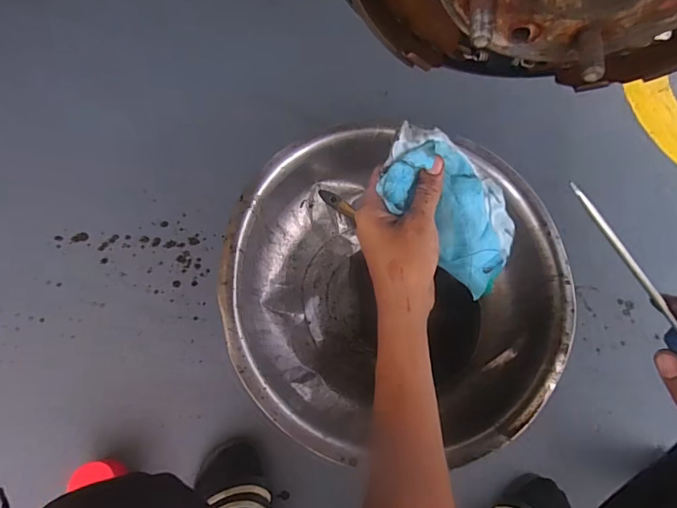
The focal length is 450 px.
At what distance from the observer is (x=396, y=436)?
32.4 centimetres

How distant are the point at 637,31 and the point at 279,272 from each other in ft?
1.967

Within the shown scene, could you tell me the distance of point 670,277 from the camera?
87.7 cm

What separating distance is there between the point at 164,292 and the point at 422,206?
569mm

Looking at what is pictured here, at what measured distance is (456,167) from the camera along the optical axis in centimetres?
40.0

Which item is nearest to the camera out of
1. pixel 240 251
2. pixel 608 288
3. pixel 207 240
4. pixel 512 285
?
pixel 240 251

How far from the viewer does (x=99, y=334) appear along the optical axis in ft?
2.495

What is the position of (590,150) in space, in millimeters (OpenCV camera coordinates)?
(514, -211, 924)

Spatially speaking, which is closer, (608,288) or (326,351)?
(326,351)

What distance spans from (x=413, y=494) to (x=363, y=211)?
0.704 feet

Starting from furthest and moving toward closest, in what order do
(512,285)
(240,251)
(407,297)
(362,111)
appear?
(362,111), (512,285), (240,251), (407,297)

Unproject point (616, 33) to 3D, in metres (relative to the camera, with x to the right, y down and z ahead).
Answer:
(0.153, -0.122, 0.250)

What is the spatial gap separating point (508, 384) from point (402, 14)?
0.586 m

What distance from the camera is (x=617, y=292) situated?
91.2 centimetres

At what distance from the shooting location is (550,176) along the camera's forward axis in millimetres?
950

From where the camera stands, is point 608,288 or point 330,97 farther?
point 330,97

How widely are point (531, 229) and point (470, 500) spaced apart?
420 mm

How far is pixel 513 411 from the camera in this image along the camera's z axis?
0.613 metres

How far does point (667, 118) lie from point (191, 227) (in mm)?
987

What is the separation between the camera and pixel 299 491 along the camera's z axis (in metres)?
0.686

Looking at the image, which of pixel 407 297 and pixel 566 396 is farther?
pixel 566 396

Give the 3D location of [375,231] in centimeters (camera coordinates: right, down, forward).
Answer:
(3.0, -1.8, 36.8)

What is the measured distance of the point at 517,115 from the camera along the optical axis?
3.098 feet
